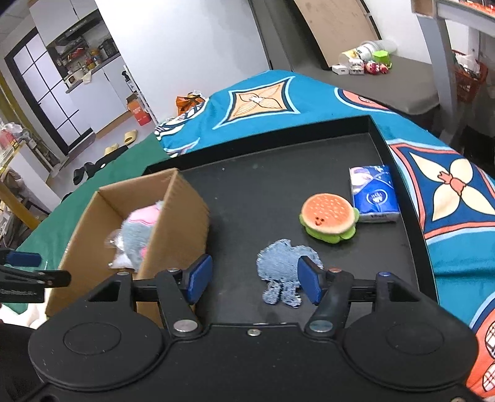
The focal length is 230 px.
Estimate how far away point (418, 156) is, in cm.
26.3
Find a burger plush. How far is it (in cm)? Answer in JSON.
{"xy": [329, 216], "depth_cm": 22.5}
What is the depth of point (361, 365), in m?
0.039
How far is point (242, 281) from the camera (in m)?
0.245
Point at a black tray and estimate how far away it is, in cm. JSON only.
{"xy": [263, 185], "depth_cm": 32.6}
